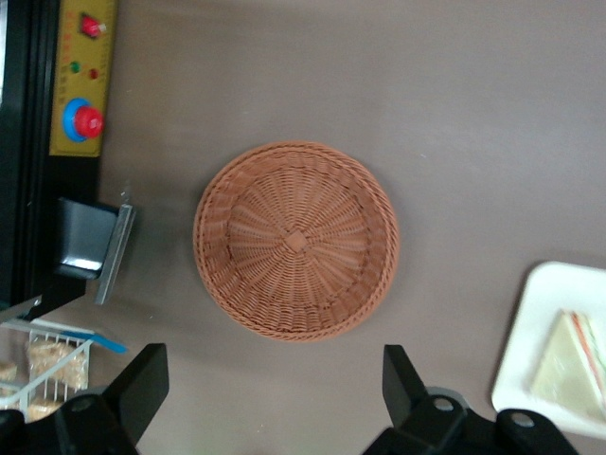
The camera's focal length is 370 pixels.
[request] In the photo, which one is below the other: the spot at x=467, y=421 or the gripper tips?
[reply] the spot at x=467, y=421
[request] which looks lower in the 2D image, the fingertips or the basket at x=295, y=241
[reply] the fingertips
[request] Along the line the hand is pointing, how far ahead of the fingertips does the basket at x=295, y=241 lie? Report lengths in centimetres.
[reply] 40
